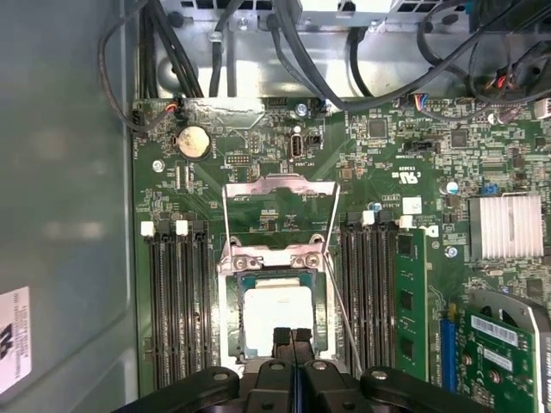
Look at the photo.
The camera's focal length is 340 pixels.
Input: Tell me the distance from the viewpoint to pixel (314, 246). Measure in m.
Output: approx. 0.224 metres
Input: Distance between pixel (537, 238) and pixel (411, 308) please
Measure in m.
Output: approx. 0.103 metres
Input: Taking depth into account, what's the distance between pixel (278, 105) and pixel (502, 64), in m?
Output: approx. 0.172 metres
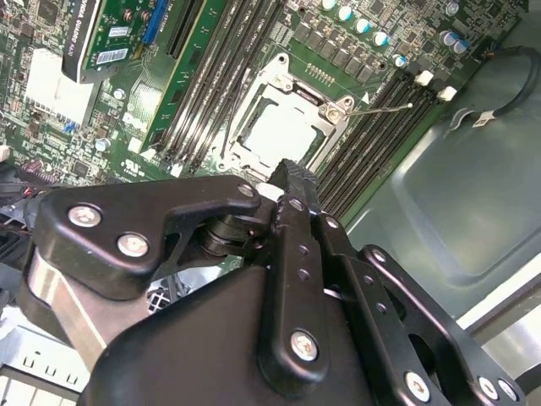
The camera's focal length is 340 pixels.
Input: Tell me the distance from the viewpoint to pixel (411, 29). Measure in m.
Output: approx. 0.219 metres
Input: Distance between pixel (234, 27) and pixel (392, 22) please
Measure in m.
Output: approx. 0.104 metres
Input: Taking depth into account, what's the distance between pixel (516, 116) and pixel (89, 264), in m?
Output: approx. 0.216 metres
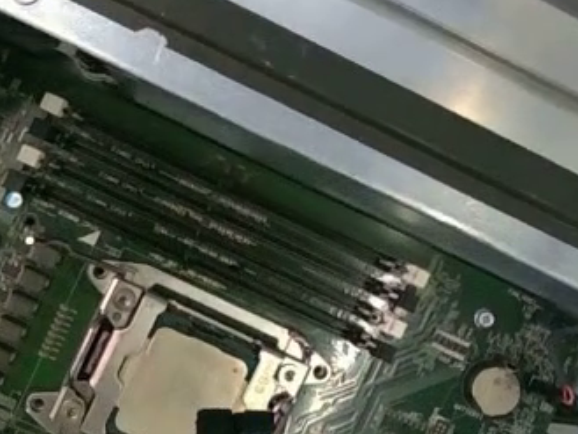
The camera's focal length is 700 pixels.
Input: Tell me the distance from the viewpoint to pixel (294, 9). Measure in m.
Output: approx. 0.294 metres
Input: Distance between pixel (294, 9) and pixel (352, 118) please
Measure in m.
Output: approx. 0.185 metres
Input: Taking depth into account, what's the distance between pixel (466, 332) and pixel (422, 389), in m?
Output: approx. 0.028 metres
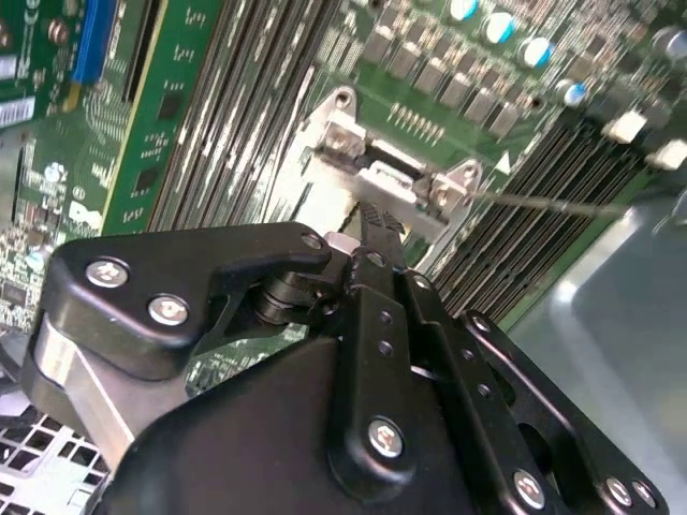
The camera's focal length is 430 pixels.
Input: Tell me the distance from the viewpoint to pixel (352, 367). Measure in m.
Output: approx. 0.074 metres
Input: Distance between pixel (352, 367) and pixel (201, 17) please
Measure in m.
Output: approx. 0.119 metres
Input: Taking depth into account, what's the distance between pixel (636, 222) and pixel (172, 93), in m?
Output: approx. 0.179 metres
